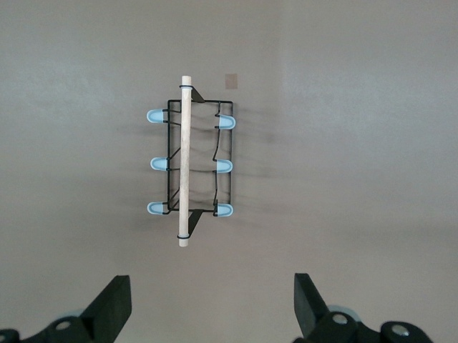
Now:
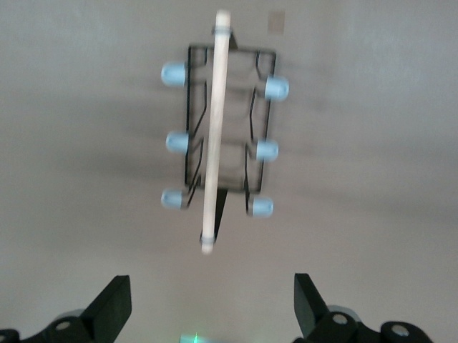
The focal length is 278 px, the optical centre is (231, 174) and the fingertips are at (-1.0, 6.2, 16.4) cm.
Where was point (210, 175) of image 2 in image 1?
[182, 184]
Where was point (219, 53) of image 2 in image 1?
[184, 99]
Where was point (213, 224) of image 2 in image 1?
[187, 223]
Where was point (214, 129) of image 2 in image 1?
[183, 150]
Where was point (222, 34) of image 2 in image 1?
[186, 88]
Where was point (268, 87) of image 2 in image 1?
[220, 121]
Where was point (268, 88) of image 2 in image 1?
[221, 121]
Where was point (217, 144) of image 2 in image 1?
[186, 160]
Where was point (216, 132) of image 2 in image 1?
[185, 152]
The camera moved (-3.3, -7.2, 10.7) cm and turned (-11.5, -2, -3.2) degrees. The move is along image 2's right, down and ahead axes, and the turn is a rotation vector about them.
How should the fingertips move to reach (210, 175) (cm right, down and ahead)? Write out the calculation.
Match in image 1: (182, 184)
Lens distortion: small
Without the rotation = (182, 184) rotated by (11.5, 2, 3.2) degrees = (192, 125)
Disparity in y = 125 - 175 = -50 px
Pixels from centre = 125 - 174 = -49 px
Depth = (focal length · move down - pixels from centre · move ahead) / disparity = (278 · (-7.2) - (-49) · 10.7) / (-50) = (-2001.6 - (-524.3)) / (-50) = -1477.3 / (-50) = 29.5 cm
Right of the camera = (x - centre x) · depth / focal length = (210 - 231) · 29.5 / 278 = -2.2 cm
Down from the camera = (y - centre y) · depth / focal length = (175 - 174) · 29.5 / 278 = 0.1 cm
From the fingertips = (right, down, depth) - fingertips = (-2.2, 0.1, 29.5) - (-1.0, 6.2, 16.4) = (-1.2, -6.1, 13.1) cm
Would closing now pinch that exact spot? no
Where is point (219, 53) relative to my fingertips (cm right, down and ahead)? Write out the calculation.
Match in image 1: (184, 99)
Lens distortion: small
Without the rotation = (184, 99) rotated by (11.5, 2, 3.2) degrees = (197, 33)
Disparity in x = 197 - 219 = -22 px
Pixels from centre = 197 - 231 = -34 px
Depth = (focal length · move right - pixels from centre · move ahead) / disparity = (278 · (-3.3) - (-34) · 10.7) / (-22) = (-917.4 - (-363.8)) / (-22) = -553.6 / (-22) = 25.2 cm
Right of the camera = (x - centre x) · depth / focal length = (219 - 231) · 25.2 / 278 = -1.1 cm
Down from the camera = (y - centre y) · depth / focal length = (53 - 174) · 25.2 / 278 = -11.0 cm
From the fingertips = (right, down, depth) - fingertips = (-1.1, -11.0, 25.2) - (-1.0, 6.2, 16.4) = (-0.1, -17.2, 8.8) cm
Would closing now pinch that exact spot? no
